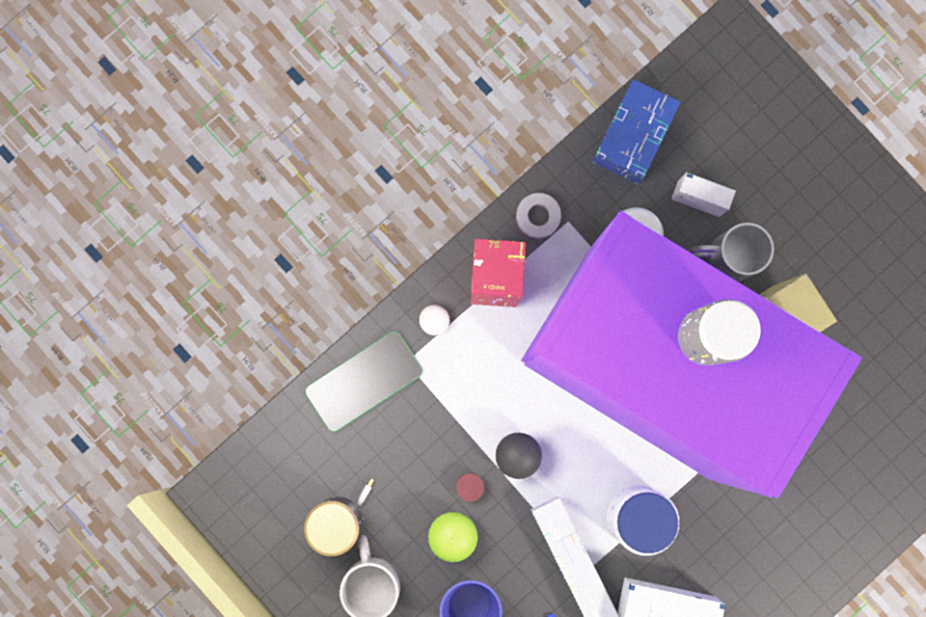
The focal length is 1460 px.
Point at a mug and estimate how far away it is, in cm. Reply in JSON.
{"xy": [369, 585], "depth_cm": 207.9}
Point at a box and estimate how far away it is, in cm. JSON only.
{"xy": [498, 273], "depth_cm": 190.3}
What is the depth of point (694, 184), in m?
2.042
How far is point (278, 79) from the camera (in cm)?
306.9
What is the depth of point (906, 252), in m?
2.117
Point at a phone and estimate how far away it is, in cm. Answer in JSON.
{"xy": [364, 381], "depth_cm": 209.3}
